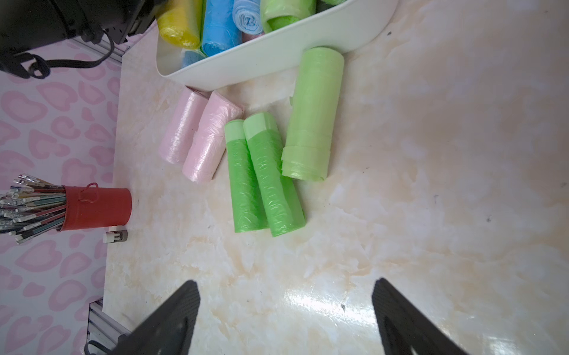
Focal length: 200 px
From the wrist camera's view, which side of the longer bright green roll seen at column 249, row 217 faces away from the gripper: right or left? left
Cutting away the image from the bottom up, is the pale green roll seen at column 281, row 12 gone before the longer bright green roll seen at column 249, row 217? no
